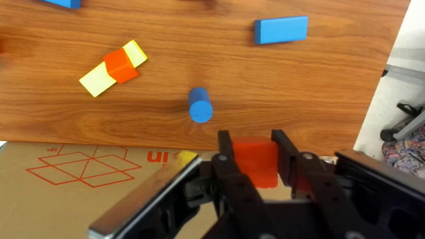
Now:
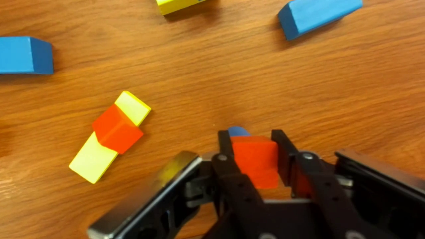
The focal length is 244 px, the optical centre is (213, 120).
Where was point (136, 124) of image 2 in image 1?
[134, 66]
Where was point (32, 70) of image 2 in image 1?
[68, 6]
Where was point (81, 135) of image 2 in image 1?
[91, 60]
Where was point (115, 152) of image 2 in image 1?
[115, 81]
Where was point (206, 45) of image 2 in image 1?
[198, 26]
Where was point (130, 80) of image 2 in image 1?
[137, 32]
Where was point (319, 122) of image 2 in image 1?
[255, 101]
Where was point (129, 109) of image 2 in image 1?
[132, 54]
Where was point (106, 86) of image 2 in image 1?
[118, 31]
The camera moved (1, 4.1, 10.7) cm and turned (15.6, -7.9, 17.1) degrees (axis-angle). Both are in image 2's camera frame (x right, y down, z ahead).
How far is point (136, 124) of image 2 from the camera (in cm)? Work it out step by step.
In image 1: (134, 66)
Lens distortion: small
Without the rotation = (134, 66) rotated by (-15.6, 7.9, -17.1) degrees = (168, 153)
Shift in x = 168 - 136 = 32 px
Pixels from centre = 168 - 213 = -45 px
Depth = (focal length · move right - pixels from centre · move ahead) / shift = (244 · 1 - (-45) · 10.7) / 32 = (244 - (-481.5)) / 32 = 725.5 / 32 = 22.7 cm
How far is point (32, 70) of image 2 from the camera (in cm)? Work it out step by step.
In image 1: (68, 6)
Lens distortion: small
Without the rotation = (68, 6) rotated by (-15.6, 7.9, -17.1) degrees = (103, 119)
Shift in x = 103 - 32 = 71 px
Pixels from centre = 103 - 213 = -110 px
Depth = (focal length · move right - pixels from centre · move ahead) / shift = (244 · 1 - (-110) · 10.7) / 71 = (244 - (-1177)) / 71 = 1421 / 71 = 20.0 cm
